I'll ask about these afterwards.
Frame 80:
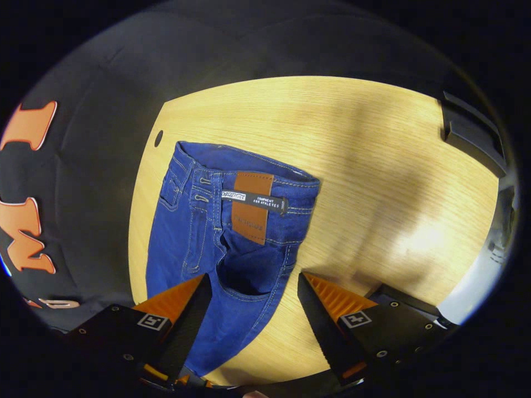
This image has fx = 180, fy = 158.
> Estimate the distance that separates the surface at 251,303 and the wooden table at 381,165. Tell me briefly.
Best guess: 17.0 cm.
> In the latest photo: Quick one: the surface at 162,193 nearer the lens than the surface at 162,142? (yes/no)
Yes
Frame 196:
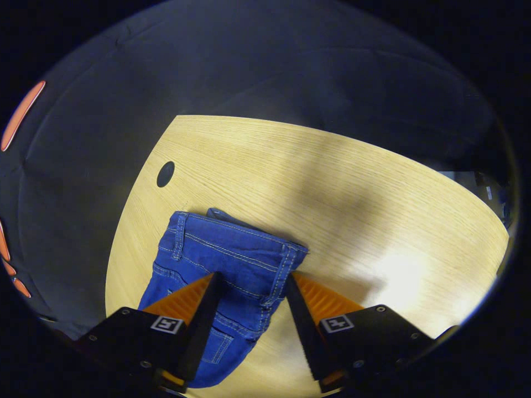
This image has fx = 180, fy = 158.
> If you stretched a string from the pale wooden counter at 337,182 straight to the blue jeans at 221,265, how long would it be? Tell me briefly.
Estimated: 13.3 cm.
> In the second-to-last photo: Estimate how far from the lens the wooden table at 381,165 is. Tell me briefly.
It's roughly 11.2 cm from the lens.
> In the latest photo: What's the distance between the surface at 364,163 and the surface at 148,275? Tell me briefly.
About 34.0 cm apart.
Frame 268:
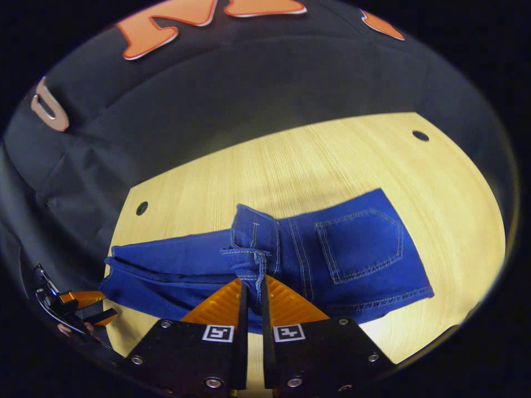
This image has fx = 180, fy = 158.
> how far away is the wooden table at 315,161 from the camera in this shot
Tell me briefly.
Its depth is about 35.5 cm.
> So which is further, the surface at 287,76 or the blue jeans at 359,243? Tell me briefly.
the surface at 287,76
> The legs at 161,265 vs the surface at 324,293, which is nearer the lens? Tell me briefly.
Closer: the surface at 324,293
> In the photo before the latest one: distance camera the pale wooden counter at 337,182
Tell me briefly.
Roughly 14.6 cm from the viewpoint.
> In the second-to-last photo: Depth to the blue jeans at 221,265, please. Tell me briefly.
It's about 14.4 cm away.
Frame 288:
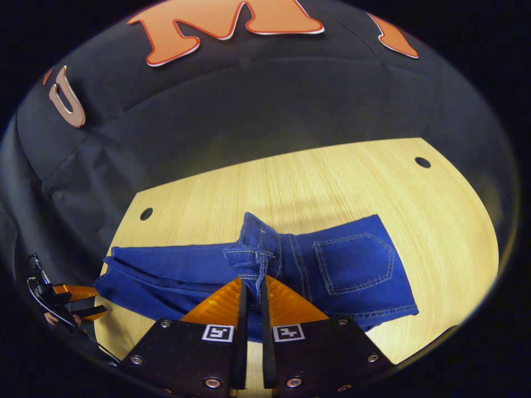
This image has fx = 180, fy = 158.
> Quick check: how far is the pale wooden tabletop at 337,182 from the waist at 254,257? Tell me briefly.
They're about 29.6 cm apart.
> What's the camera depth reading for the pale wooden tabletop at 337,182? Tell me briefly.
36.8 cm.
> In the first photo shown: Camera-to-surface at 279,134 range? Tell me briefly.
It's roughly 17.3 cm from the lens.
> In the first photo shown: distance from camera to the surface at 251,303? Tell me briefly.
I'd estimate 13.2 cm.
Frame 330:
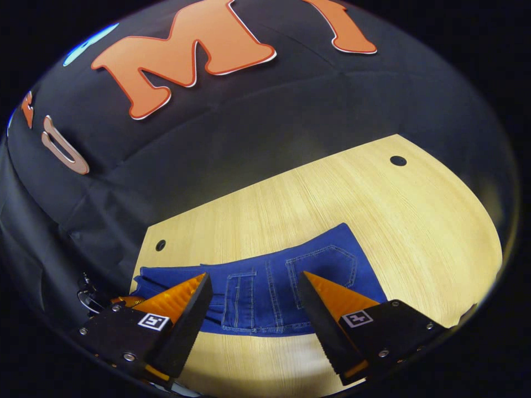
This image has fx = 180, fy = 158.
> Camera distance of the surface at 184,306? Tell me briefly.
Estimated at 8.5 cm.
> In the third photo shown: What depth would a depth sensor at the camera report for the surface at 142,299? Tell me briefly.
Maybe 22.6 cm.
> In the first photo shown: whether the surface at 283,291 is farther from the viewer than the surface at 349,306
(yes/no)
Yes
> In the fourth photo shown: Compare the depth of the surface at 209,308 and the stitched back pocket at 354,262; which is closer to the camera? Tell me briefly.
The surface at 209,308, it seems.
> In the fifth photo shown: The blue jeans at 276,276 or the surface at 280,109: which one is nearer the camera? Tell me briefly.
the blue jeans at 276,276
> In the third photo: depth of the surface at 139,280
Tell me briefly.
25.6 cm, roughly.
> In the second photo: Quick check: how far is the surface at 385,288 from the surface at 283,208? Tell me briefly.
roughly 12.4 cm
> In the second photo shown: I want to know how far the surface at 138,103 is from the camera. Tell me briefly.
Roughly 23.9 cm.
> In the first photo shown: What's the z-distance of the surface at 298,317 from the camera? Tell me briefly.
About 13.3 cm from the camera.
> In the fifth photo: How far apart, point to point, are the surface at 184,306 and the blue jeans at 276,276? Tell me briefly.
Roughly 22.4 cm.
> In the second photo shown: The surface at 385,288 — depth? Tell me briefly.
It's roughly 9.8 cm from the lens.
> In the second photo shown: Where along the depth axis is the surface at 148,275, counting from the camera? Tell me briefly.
That's 21.5 cm.
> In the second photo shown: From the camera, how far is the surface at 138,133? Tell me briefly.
Approximately 28.3 cm.
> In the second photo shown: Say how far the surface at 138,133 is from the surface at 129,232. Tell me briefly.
24.5 cm
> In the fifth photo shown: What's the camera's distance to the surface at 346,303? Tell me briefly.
Roughly 8.8 cm from the viewpoint.
